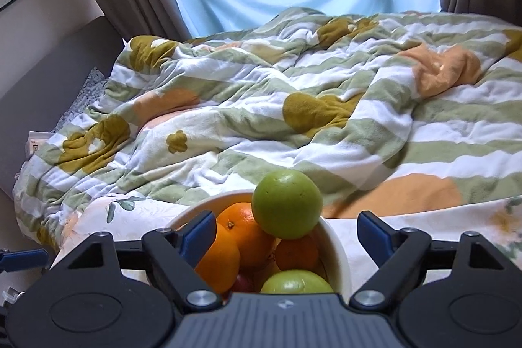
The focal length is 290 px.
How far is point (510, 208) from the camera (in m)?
0.19
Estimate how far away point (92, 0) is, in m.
1.22
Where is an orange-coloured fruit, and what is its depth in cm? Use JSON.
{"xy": [253, 243], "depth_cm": 21.5}
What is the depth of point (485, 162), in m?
0.39
